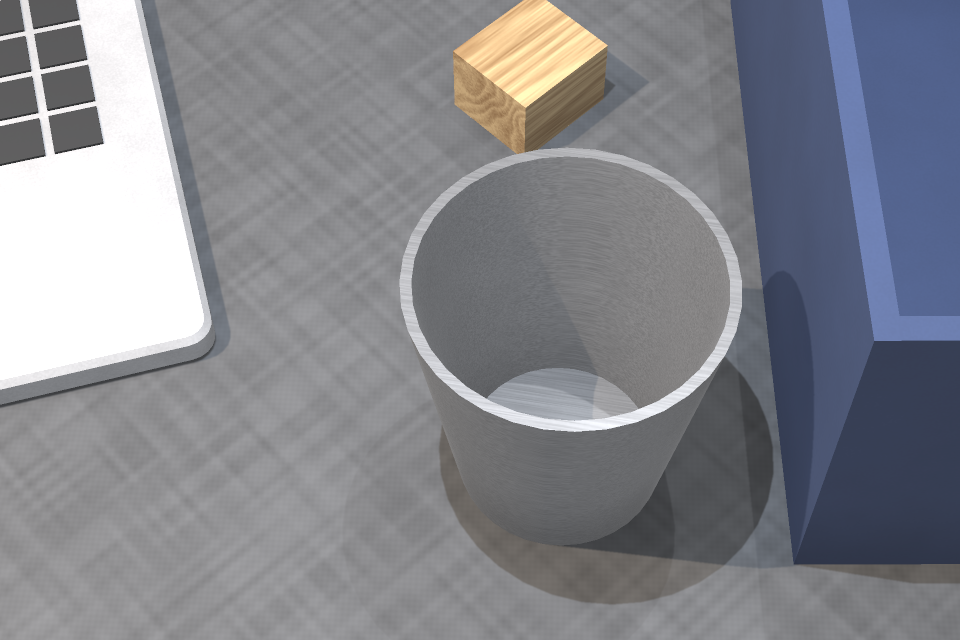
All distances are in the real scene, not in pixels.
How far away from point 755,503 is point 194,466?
0.544 ft

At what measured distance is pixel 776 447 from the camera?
1.614 ft

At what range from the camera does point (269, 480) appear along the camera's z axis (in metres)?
0.49

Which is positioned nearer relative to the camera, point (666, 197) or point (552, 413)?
point (666, 197)

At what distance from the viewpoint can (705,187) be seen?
54.5 centimetres

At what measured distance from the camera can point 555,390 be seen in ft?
1.64

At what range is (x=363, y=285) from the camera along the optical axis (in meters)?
0.53

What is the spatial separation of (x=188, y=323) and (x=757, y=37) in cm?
20.2

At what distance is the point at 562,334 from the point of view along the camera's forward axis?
491 mm

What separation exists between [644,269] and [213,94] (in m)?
0.19

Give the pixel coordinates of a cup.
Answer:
(568, 332)

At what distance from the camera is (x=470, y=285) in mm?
458

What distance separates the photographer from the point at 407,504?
0.48 m

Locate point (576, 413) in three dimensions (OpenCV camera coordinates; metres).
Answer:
(0.029, 0.028, 0.494)

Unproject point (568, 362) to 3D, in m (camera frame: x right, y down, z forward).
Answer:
(0.027, 0.013, 0.501)

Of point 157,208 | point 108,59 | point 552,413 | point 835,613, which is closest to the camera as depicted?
point 835,613

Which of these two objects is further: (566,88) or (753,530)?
(566,88)

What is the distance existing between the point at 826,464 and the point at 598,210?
3.61 inches
